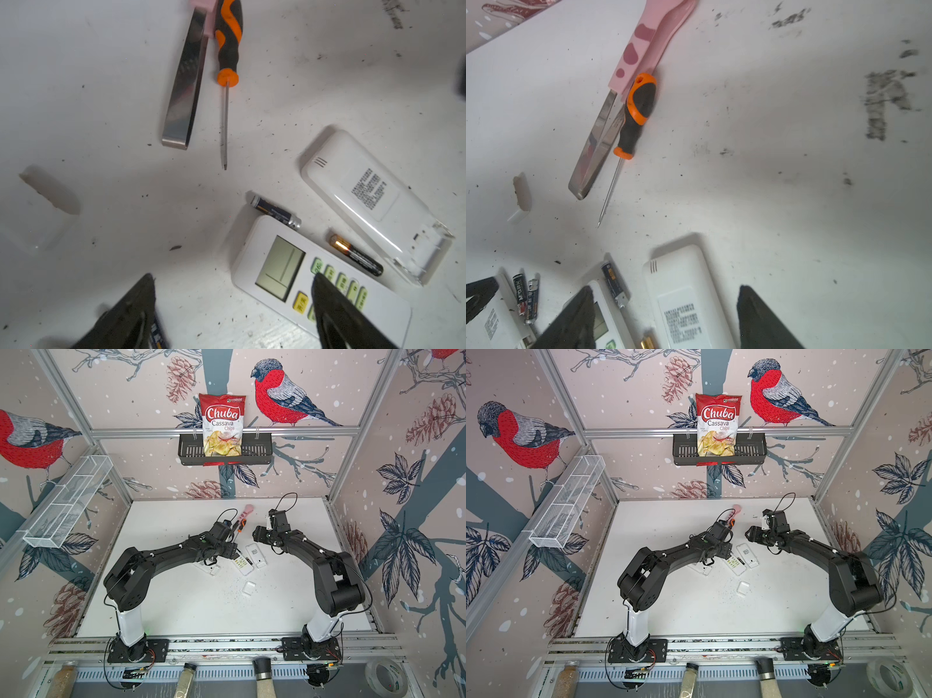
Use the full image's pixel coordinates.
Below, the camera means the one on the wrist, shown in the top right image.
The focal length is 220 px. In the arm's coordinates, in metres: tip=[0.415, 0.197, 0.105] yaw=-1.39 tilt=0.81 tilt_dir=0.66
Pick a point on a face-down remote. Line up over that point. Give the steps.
Face-down remote: at (687, 317)
Where the gripper would land: (715, 264)
Offset right in the image ≈ -0.019 m
Offset up in the image ≈ -0.035 m
Image right, in the arm's axes = (cos(yaw), sin(yaw)) = (cos(-1.39), sin(-1.39)) = (0.180, -0.984)
Image up, in the arm's axes = (-sin(yaw), cos(yaw)) = (0.984, 0.180)
Move = offset right × image right + offset up × image up = -0.019 × (0.180, -0.984) + (-0.035) × (0.984, 0.180) = (-0.038, 0.012) m
New position = tip + move = (0.415, 0.197) + (-0.038, 0.012) = (0.377, 0.209) m
Length of the move = √((-0.038)² + 0.012²) = 0.040 m
Lined up before moving (within 0.02 m)? 0.040 ≥ 0.02, so no
